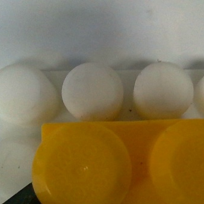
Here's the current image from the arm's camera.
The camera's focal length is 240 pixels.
> In the end effector's frame, what displacement reaches the yellow block at column 136, row 170 (inches)?
Left 0.4 inches, up 0.6 inches and back 0.6 inches
